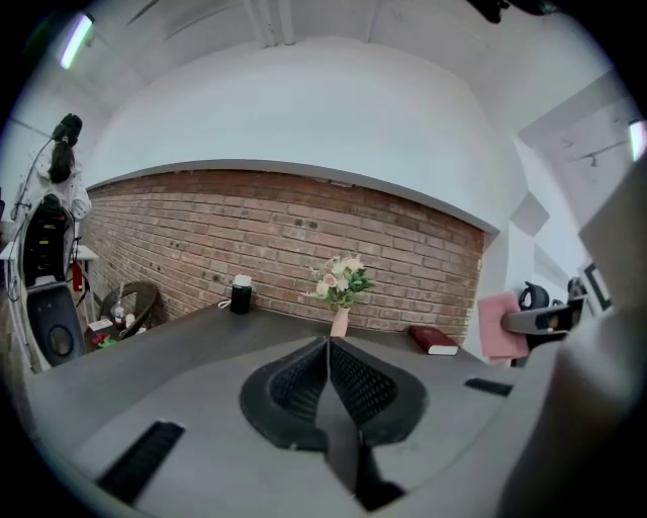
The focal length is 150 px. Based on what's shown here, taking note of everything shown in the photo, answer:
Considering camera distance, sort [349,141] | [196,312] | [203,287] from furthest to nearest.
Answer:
[203,287], [349,141], [196,312]

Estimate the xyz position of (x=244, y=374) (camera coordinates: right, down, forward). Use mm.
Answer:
(-186, 264, 277)

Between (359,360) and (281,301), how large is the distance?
690 mm

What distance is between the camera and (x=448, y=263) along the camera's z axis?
0.714 meters

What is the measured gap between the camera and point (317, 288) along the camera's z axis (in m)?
0.466

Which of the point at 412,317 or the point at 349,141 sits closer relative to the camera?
the point at 349,141

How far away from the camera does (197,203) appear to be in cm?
70.7

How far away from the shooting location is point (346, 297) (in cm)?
51.5

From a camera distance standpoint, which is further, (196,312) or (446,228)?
(446,228)

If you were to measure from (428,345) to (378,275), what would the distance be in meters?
0.380

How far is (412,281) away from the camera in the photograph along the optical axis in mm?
712

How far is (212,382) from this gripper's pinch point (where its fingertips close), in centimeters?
33.3

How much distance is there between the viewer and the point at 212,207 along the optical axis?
2.323 feet

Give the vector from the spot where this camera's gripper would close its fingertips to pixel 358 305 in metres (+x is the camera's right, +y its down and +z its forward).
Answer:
(0.153, 0.164, 0.599)

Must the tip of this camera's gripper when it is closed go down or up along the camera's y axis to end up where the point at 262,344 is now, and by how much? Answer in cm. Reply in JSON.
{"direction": "down", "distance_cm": 21.0}

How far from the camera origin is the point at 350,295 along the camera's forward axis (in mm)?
516

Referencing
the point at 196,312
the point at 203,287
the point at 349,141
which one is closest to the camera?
the point at 196,312

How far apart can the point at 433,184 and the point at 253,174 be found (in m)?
0.899

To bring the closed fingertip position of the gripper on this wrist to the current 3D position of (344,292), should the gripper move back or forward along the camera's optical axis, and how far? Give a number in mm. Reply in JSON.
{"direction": "forward", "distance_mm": 388}

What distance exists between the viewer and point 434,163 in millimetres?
573

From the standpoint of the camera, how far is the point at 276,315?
665mm

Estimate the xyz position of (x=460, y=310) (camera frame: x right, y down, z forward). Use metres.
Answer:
(0.813, 0.301, 0.711)

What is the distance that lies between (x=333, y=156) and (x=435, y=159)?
512mm

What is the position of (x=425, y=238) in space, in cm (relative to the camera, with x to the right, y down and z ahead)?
(52.6, -11.4, 71.4)

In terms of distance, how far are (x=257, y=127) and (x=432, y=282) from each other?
1194mm

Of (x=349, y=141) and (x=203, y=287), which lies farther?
(x=203, y=287)

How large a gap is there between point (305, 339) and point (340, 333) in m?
0.136
